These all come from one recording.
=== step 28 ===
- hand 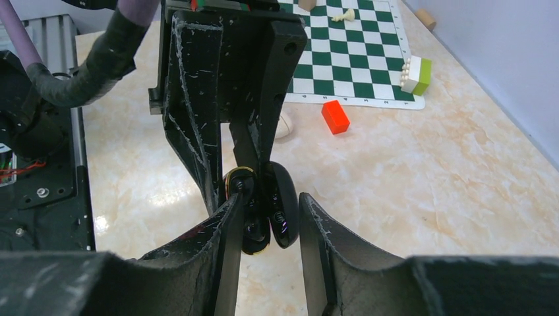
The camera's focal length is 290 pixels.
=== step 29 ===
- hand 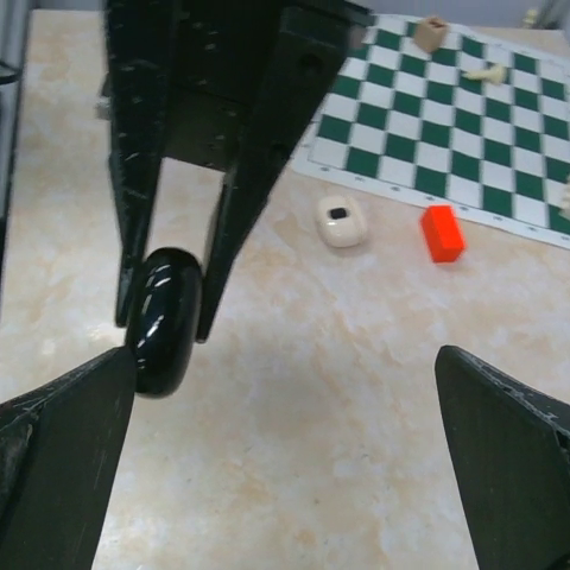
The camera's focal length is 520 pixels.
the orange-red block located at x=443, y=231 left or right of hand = right
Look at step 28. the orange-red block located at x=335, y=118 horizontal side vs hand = right
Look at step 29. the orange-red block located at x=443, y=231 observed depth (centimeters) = 48
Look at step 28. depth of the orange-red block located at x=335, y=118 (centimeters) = 46
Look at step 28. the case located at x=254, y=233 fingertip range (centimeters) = 3
